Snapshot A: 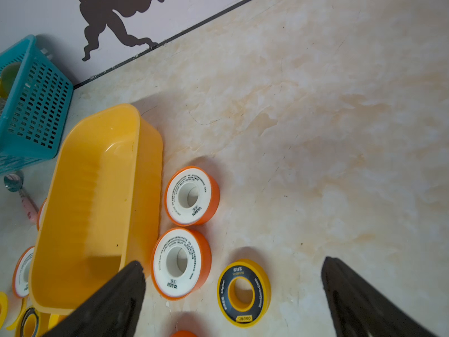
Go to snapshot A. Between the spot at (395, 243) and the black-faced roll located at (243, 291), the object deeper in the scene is the black-faced roll located at (243, 291).
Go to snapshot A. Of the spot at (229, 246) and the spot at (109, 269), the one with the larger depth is the spot at (109, 269).
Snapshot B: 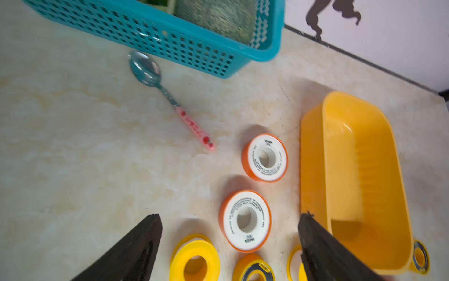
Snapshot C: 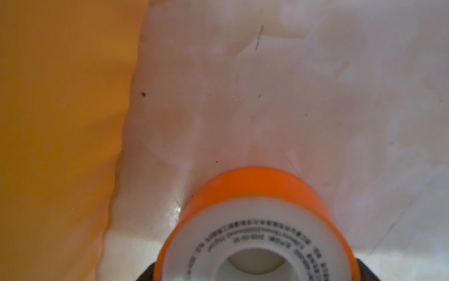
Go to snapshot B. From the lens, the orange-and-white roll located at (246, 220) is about 9.0 inches away.
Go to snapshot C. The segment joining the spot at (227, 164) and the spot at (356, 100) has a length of 2.2 inches.
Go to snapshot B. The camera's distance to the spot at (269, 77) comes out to 12.1 inches.
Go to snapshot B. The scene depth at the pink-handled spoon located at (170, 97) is 9.2 inches.
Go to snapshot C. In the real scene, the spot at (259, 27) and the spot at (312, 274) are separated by 3.4 inches, point to point.
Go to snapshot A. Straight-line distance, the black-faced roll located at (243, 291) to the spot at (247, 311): 0.8 inches.
